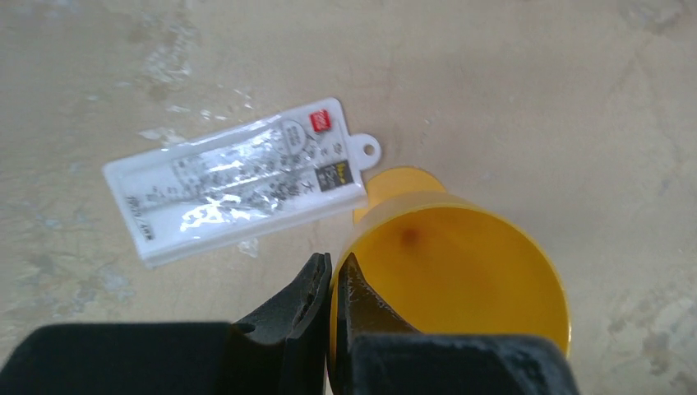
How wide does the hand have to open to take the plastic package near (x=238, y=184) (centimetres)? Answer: ~8.0 cm.
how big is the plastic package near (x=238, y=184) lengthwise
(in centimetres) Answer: ~19.3 cm.
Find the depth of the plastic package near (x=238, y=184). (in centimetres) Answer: ~25.7 cm.
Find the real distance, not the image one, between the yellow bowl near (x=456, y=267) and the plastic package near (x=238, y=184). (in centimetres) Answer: ~16.5 cm.
